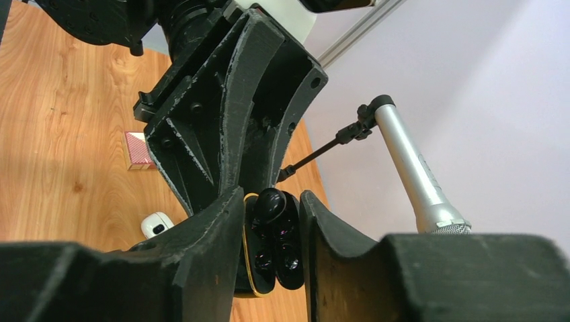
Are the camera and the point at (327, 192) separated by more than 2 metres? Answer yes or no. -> no
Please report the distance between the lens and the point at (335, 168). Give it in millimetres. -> That's 818 millimetres.
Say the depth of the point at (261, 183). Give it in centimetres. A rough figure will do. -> 17 centimetres.
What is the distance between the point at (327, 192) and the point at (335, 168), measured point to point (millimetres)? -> Just about 73 millimetres.
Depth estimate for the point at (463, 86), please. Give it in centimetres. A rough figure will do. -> Roughly 60 centimetres.
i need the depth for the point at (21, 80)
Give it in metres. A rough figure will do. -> 0.44 metres or so.
